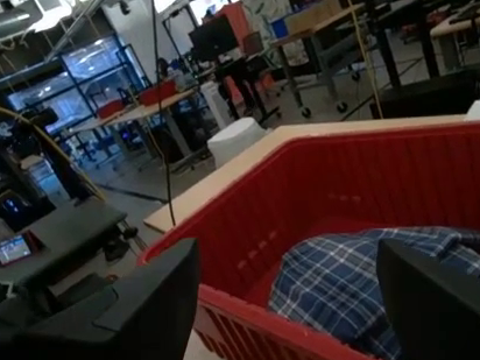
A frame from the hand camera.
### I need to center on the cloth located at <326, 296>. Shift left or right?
right

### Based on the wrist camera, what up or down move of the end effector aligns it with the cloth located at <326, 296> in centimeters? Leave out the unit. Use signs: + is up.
-21.7

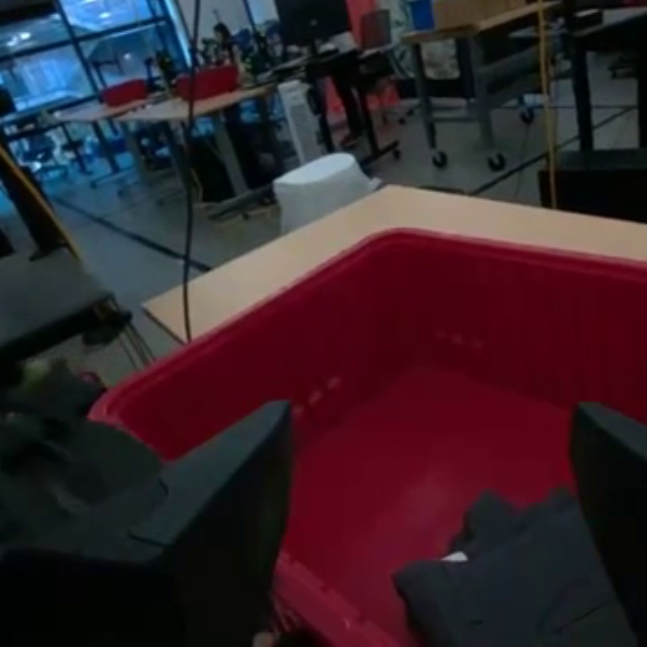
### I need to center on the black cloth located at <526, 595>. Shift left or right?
right

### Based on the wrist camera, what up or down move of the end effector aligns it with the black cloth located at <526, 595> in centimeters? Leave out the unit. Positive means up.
-30.4

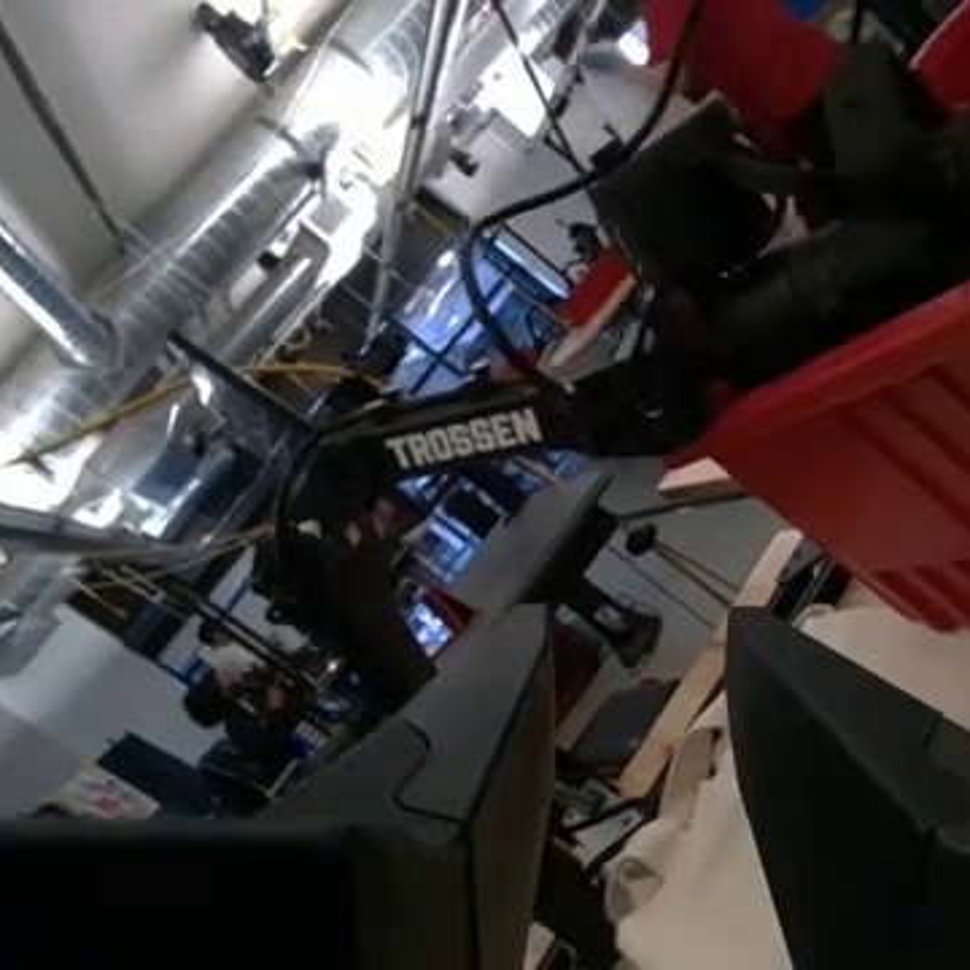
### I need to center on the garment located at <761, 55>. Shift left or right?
right

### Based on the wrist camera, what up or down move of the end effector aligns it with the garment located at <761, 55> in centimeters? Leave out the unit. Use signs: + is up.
9.9

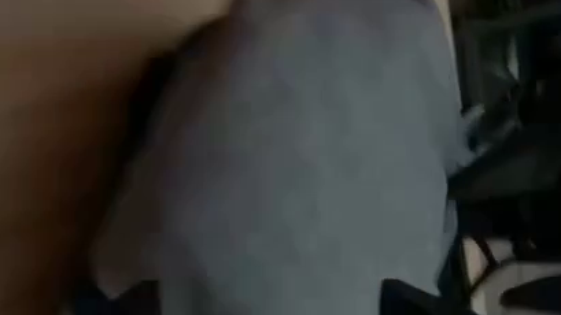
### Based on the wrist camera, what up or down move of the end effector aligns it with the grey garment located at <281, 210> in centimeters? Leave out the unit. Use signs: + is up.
1.3

